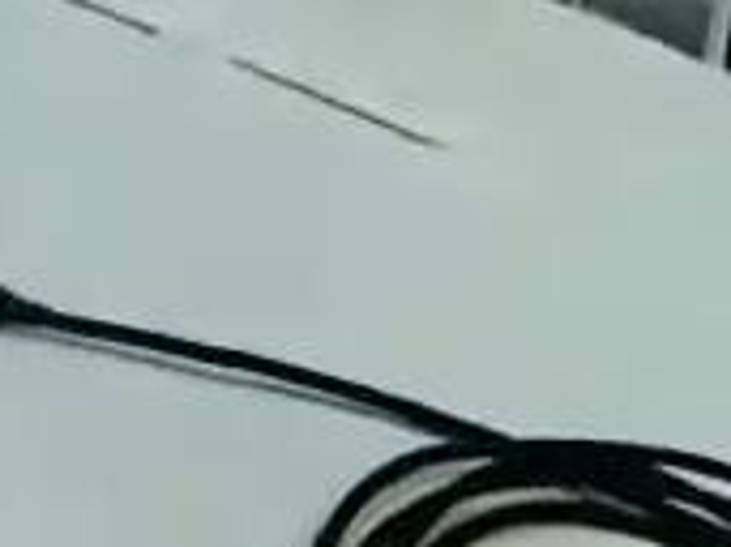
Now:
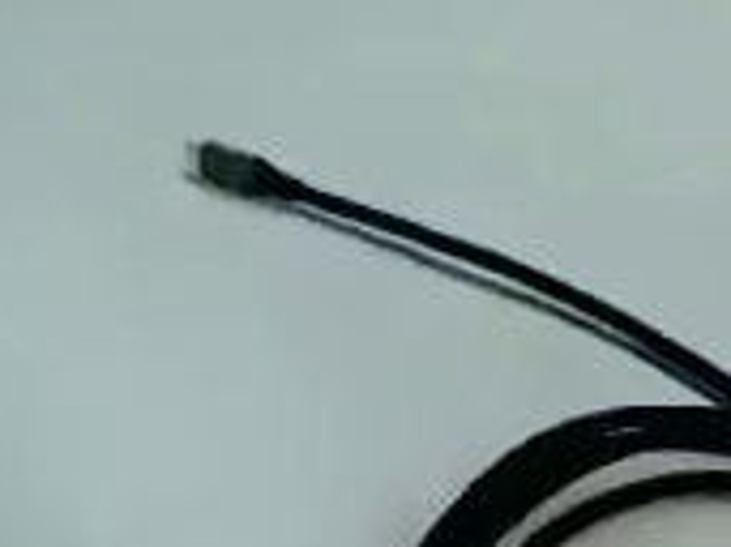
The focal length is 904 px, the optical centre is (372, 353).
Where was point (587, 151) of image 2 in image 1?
[149, 298]
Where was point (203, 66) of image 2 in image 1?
out of view
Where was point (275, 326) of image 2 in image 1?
out of view
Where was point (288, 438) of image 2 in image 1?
out of view
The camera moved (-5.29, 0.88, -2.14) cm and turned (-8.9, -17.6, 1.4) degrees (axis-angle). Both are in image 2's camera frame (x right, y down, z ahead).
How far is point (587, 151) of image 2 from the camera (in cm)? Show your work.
Match in image 1: (149, 298)
Lens distortion: too large to triangulate
Depth by eye ~ 26.9 cm
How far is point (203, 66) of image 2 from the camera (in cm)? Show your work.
Match in image 1: out of view, so can't triangulate
Depth by eye ~ 30.2 cm
